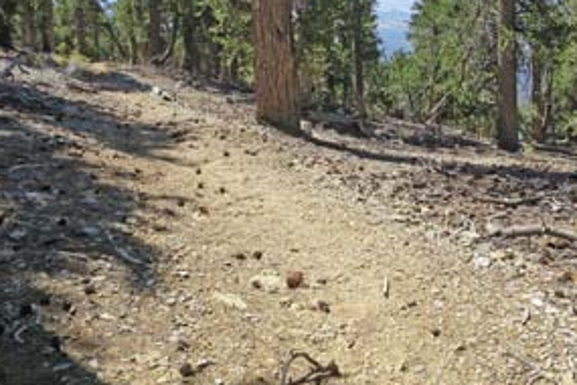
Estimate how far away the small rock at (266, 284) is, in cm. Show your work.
Opposite edges: (249, 283), (284, 283)
Real size ≈ 26.3 cm
Apparent size = 284 − 249 = 35 px
Focal length ≈ 580 px
Distance = focal length × real size ÷ apparent size = 580 × 26.3 ÷ 35 = 435.8 cm
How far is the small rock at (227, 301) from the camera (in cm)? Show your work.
Opposite edges: (212, 296), (247, 305)
Real size ≈ 25.8 cm
Apparent size = √((247 − 212)² + (305 − 296)²) = 36 px
Distance = focal length × real size ÷ apparent size = 580 × 25.8 ÷ 36 = 415.7 cm
